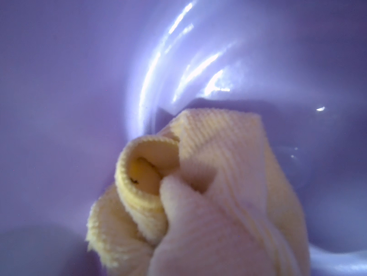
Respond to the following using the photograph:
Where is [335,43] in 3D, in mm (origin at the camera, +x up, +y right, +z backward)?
(39, 67, -66)

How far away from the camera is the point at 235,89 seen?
0.257 feet

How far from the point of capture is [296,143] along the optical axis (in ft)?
0.264

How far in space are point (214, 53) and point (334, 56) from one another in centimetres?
5.3

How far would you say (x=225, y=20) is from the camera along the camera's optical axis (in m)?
0.072

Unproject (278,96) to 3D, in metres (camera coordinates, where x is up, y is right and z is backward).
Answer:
(0.020, 0.048, -0.076)

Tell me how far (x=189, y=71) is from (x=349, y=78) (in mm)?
73

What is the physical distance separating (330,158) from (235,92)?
2.30 inches

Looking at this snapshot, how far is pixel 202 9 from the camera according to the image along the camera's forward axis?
0.072 meters

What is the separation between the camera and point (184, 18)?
0.074 m

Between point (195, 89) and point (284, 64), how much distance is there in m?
0.044

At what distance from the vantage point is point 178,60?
3.14 inches

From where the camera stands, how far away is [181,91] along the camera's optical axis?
83 millimetres

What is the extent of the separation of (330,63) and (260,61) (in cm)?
3.0

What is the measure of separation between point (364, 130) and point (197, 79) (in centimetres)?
8.3

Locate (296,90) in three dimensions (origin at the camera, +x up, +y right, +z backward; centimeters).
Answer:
(2.1, 5.5, -7.4)

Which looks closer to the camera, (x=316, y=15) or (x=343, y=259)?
(x=316, y=15)

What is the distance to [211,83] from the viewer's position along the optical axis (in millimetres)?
80

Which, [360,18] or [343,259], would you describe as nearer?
[360,18]

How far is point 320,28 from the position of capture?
0.066m
